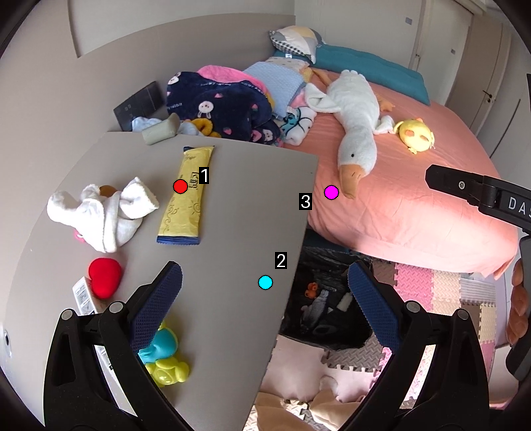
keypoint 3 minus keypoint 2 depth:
509 mm
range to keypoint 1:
226 mm
